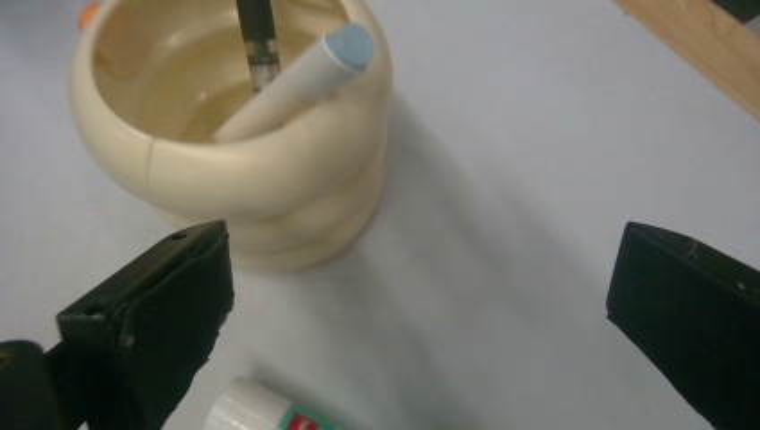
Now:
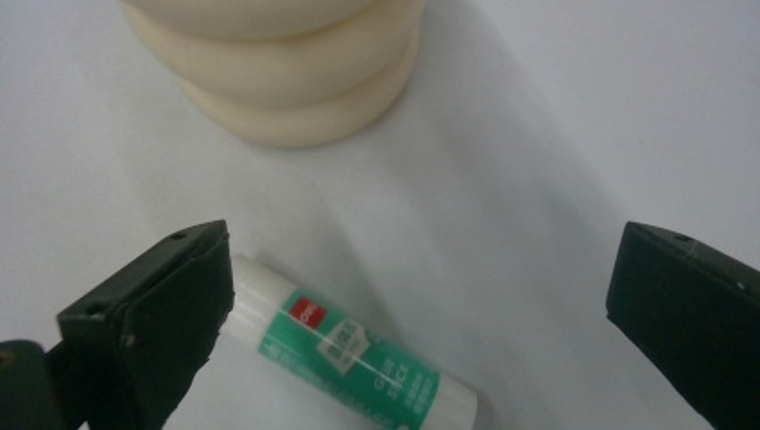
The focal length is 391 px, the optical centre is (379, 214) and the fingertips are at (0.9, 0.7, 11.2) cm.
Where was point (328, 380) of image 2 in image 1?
out of view
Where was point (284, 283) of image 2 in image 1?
[279, 401]
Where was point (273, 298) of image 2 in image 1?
[271, 417]
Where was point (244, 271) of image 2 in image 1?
[240, 388]
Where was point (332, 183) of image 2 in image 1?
[318, 298]
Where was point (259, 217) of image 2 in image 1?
[253, 335]
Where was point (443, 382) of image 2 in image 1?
out of view
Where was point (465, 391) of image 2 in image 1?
out of view
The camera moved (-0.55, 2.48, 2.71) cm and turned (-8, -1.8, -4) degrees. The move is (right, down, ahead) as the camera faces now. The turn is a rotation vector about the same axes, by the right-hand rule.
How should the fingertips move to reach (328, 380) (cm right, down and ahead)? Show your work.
Same point in image 1: out of view, so can't triangulate
Depth by eye: about 12.4 cm
Right of the camera = (x - centre x) * depth / focal length = (328 - 379) * 12.4 / 391 = -1.6 cm
Down from the camera = (y - centre y) * depth / focal length = (380 - 214) * 12.4 / 391 = 5.3 cm
From the fingertips = (right, down, depth) - fingertips = (-1.6, 5.3, 12.4) - (0.9, 0.7, 11.2) = (-2.5, 4.6, 1.2) cm
Is that point where the fingertips would close? no
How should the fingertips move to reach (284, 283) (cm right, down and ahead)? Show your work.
Same point in image 1: (279, 401)
Lens distortion: small
Without the rotation = (279, 401) rotated by (8, 1.8, 4) degrees = (287, 330)
Parallax in y = 330 - 283 = 47 px
Pixels from centre = 330 - 214 = 116 px
Depth = (focal length * move down - pixels from centre * move ahead) / parallax = (391 * 2.48 - 116 * 2.71) / 47 = (969.68 - 314.36) / 47 = 655.32 / 47 = 13.9 cm
Right of the camera = (x - centre x) * depth / focal length = (284 - 379) * 13.9 / 391 = -3.4 cm
Down from the camera = (y - centre y) * depth / focal length = (283 - 214) * 13.9 / 391 = 2.5 cm
From the fingertips = (right, down, depth) - fingertips = (-3.4, 2.5, 13.9) - (0.9, 0.7, 11.2) = (-4.3, 1.8, 2.7) cm
Is that point where the fingertips would close? no
